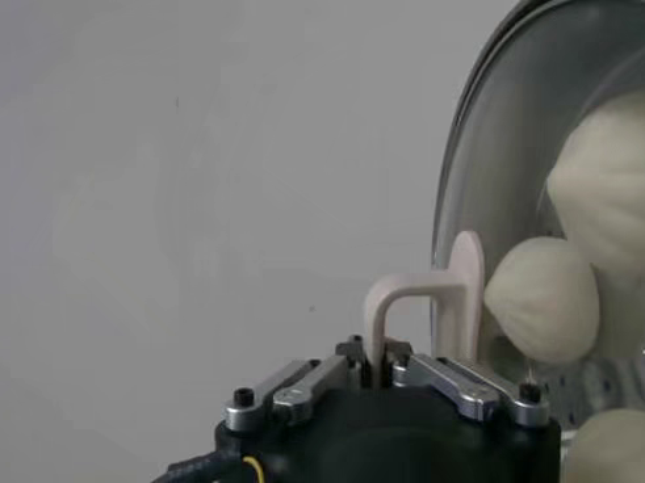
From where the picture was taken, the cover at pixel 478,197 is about 28.6 cm away.
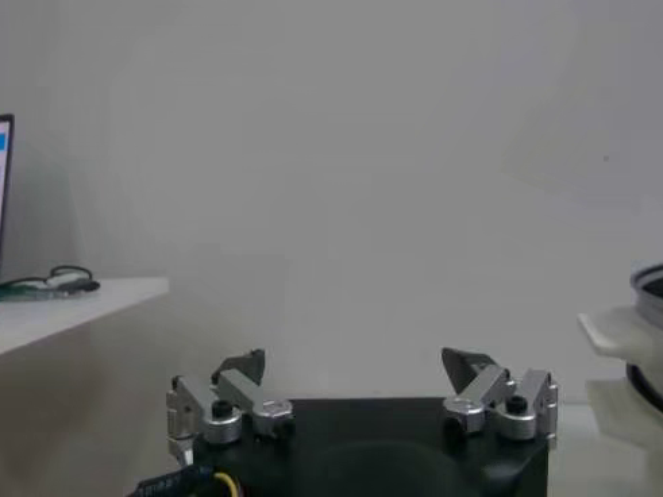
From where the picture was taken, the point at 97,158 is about 72.1 cm away.
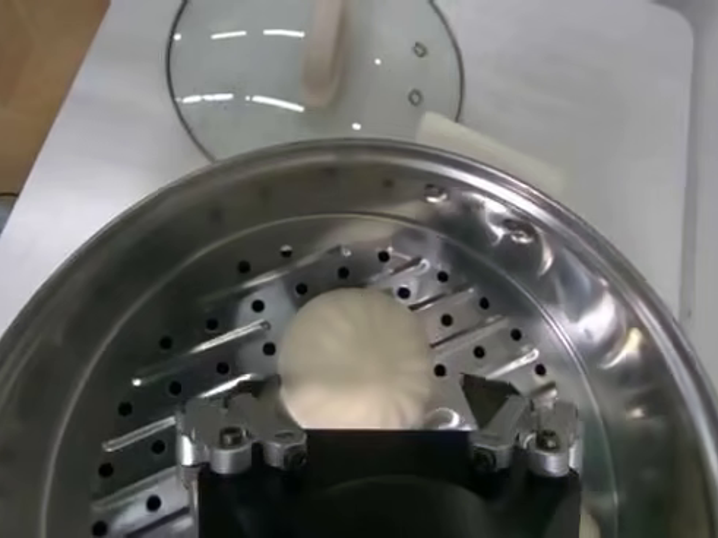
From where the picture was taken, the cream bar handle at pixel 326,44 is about 40.8 cm away.
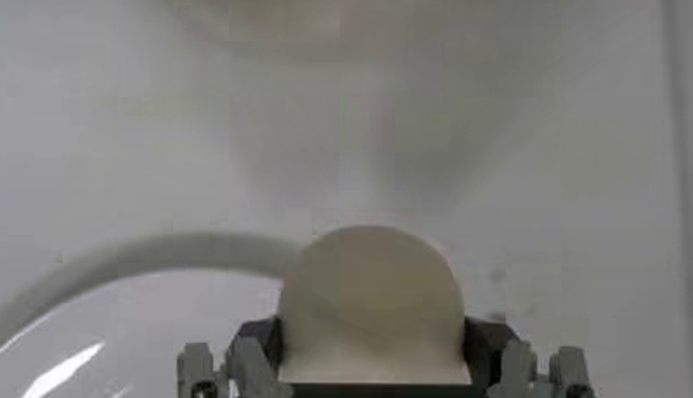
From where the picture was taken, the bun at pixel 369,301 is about 20.4 cm away.
